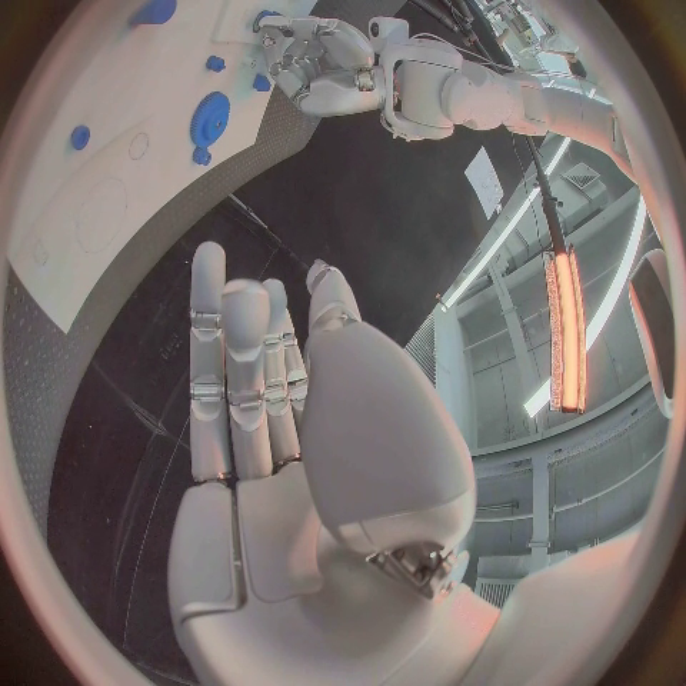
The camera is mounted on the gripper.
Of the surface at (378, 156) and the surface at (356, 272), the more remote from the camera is the surface at (356, 272).
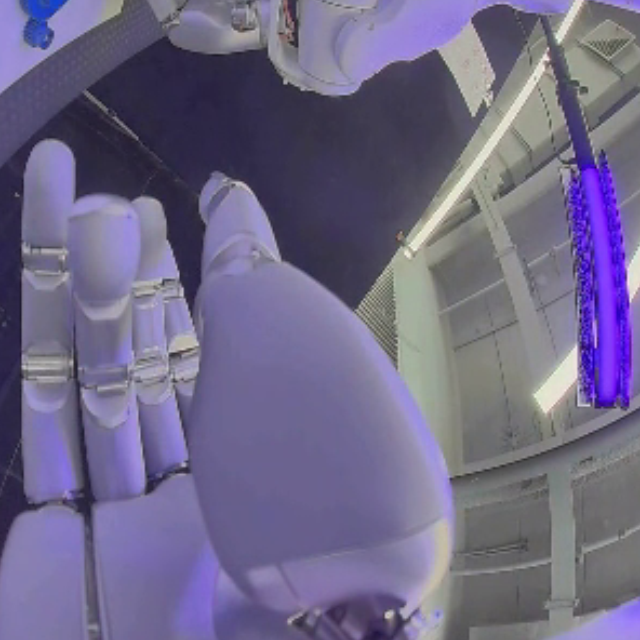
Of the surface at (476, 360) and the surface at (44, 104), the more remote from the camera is the surface at (476, 360).
